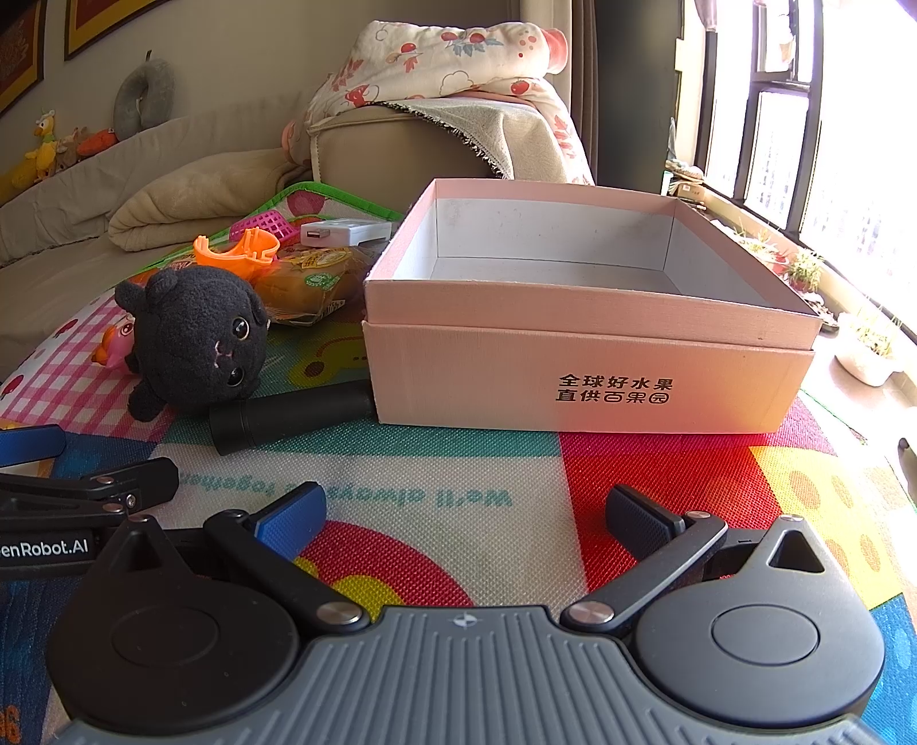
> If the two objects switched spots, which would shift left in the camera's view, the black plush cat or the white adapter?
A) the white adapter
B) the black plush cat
A)
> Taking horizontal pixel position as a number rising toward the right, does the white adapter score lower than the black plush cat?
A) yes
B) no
B)
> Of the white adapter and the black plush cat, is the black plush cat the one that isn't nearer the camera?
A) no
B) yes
A)
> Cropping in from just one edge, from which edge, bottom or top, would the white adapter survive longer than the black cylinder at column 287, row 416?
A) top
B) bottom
B)
